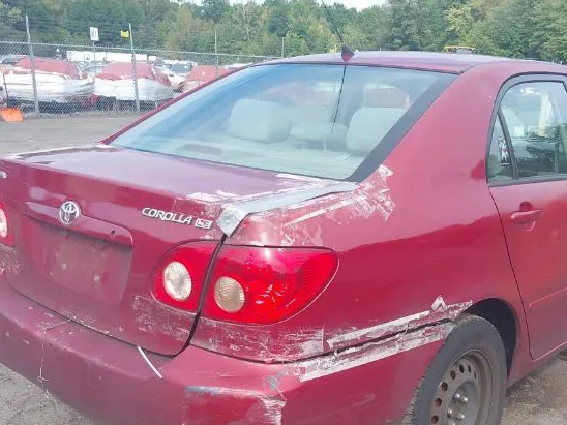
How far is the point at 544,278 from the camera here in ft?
9.73

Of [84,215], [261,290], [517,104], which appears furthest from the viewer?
[517,104]

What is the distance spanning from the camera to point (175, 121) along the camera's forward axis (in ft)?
11.0

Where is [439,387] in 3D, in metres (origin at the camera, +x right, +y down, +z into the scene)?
(0.56, 0.62, 2.51)

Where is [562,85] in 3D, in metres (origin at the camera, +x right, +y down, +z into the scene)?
(1.36, -0.62, 3.46)

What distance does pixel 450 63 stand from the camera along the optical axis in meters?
3.05

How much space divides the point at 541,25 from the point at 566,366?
56.4m

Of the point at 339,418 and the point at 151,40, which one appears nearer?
the point at 339,418

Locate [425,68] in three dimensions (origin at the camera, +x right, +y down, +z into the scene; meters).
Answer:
(0.60, -0.60, 3.03)

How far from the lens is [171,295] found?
2191mm

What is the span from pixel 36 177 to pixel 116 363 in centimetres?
80

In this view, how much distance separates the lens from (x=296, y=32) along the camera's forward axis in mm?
37054

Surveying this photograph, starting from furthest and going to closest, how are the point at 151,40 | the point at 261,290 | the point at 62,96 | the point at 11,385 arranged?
the point at 151,40 > the point at 62,96 > the point at 11,385 > the point at 261,290

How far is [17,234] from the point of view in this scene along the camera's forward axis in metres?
2.79

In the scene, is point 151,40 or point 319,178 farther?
point 151,40

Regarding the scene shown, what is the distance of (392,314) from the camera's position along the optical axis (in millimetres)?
2253

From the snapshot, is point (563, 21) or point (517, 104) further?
point (563, 21)

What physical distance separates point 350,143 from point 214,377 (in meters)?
1.08

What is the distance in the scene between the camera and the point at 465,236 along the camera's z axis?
2.51m

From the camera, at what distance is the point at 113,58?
2651cm

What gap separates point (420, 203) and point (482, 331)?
23.1 inches

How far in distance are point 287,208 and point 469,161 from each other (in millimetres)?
888

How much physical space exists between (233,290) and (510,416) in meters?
1.94
